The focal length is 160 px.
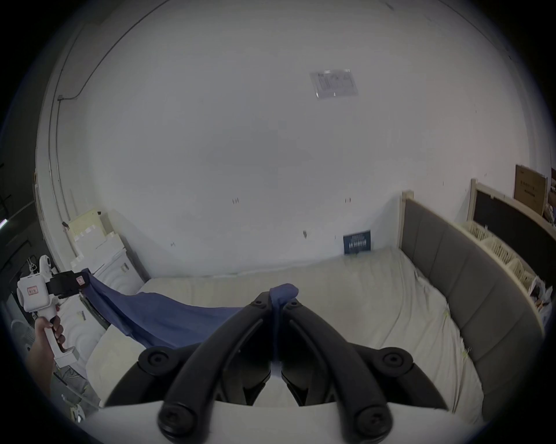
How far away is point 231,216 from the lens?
92.7cm

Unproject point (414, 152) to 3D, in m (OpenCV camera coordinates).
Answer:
(0.773, -0.399, 0.665)

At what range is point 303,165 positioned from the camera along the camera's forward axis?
0.783m

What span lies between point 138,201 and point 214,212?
0.707 m

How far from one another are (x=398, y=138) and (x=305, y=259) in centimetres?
90.3

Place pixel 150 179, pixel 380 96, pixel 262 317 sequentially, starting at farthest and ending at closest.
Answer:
pixel 150 179
pixel 380 96
pixel 262 317

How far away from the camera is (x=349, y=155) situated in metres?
0.736

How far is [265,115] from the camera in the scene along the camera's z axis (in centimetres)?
69.9

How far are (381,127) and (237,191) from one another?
2.790ft

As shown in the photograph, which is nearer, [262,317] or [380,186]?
[262,317]

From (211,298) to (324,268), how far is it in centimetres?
66.9

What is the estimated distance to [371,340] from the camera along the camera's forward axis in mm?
406

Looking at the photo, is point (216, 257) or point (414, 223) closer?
point (414, 223)

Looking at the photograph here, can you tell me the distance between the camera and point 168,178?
870 mm

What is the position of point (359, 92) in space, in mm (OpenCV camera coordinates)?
(411, -658, 593)

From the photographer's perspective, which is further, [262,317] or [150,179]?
[150,179]

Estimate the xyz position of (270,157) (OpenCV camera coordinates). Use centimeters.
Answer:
(-3.7, -32.7, 78.1)

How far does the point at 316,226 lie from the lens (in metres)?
0.899

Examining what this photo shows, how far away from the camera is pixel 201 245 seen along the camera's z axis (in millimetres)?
1029

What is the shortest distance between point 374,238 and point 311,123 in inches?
29.50

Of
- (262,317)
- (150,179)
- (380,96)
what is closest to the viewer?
(262,317)

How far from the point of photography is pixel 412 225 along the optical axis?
25.51 inches

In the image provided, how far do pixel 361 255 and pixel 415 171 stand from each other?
0.608m
